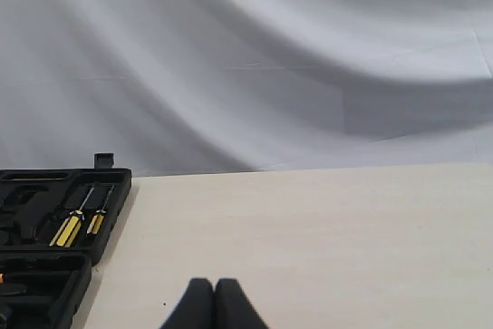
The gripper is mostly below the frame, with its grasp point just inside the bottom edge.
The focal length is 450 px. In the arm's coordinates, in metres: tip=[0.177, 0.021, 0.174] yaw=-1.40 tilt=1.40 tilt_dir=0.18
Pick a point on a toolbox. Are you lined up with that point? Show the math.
Toolbox: pixel (4, 272)
Going straight down, the gripper lands: below the picture
Gap right in the picture ≈ -0.216 m
Gap up in the picture ≈ 0.280 m
Picture right, in the arm's axes = (cos(yaw), sin(yaw)) = (cos(-1.40), sin(-1.40)) = (0.170, -0.985)
Picture up, in the arm's axes = (-sin(yaw), cos(yaw)) = (0.985, 0.170)
Move = gap right · picture right + gap up · picture up = -0.216 · (0.170, -0.985) + 0.280 · (0.985, 0.170) = (0.239, 0.260) m
New position = tip + move = (0.177, 0.021) + (0.239, 0.260) = (0.416, 0.281) m
Distance to move = √(0.239² + 0.260²) = 0.353 m
Lined up (within 0.02 m)? 0.353 ≥ 0.02, so no
